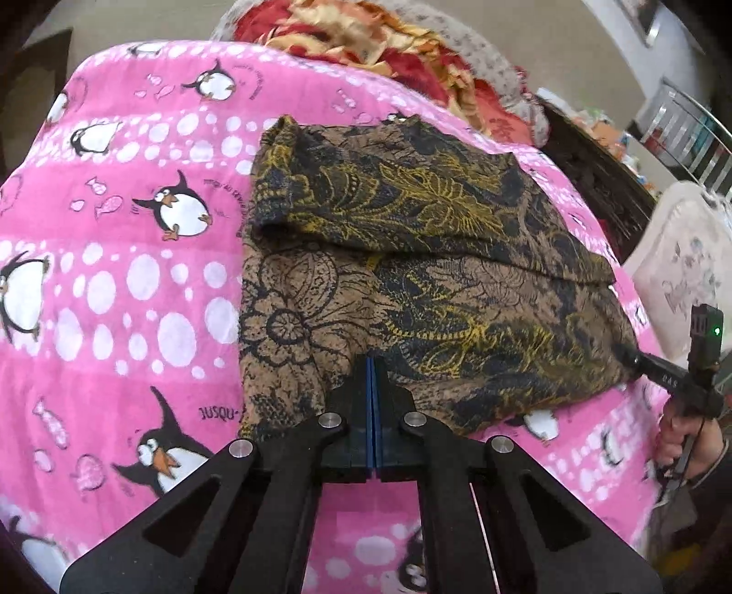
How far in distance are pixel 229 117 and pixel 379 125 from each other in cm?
12.7

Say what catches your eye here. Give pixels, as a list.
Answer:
- pink penguin-print blanket (115,283)

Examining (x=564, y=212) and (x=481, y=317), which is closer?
(x=481, y=317)

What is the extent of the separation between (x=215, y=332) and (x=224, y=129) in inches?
6.29

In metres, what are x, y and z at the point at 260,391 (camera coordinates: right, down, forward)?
(-0.036, 0.032, 0.090)

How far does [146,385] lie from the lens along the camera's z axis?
7.9 cm

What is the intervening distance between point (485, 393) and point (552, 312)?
12.7 cm

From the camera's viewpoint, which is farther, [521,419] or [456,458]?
[521,419]

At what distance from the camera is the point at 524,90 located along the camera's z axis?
796mm

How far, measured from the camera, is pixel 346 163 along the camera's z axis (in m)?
0.169

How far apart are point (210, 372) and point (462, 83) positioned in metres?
0.938

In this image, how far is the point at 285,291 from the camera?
115 millimetres

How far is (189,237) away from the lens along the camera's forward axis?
11.9 centimetres

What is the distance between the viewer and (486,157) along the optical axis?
0.265 m

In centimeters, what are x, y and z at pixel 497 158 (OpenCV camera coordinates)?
(15.7, -16.4, 27.3)

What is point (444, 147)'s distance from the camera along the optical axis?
0.239 metres

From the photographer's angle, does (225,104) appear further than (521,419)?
Yes

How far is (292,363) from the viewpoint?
99 millimetres
